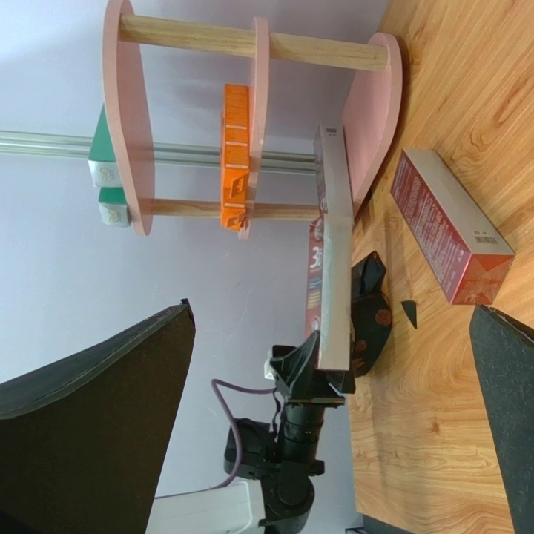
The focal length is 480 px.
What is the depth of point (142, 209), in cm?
73.3
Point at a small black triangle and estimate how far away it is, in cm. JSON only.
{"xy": [408, 305], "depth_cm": 59.4}
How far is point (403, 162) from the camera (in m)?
0.518
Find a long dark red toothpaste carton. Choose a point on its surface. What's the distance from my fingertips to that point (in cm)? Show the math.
Where the fingertips would meet: at (329, 320), depth ~ 14.9 cm
Long dark red toothpaste carton: at (467, 251), depth ~ 38.2 cm
Forward = object depth - fingertip depth = 38.2 - 14.9 = 23.3 cm
Right of the fingertips ~ 10.9 cm
Down from the fingertips ~ -2.9 cm
Distance = sqrt(forward**2 + right**2 + down**2) = sqrt(23.3**2 + 10.9**2 + (-2.9)**2) = 25.9 cm
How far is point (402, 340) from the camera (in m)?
0.616
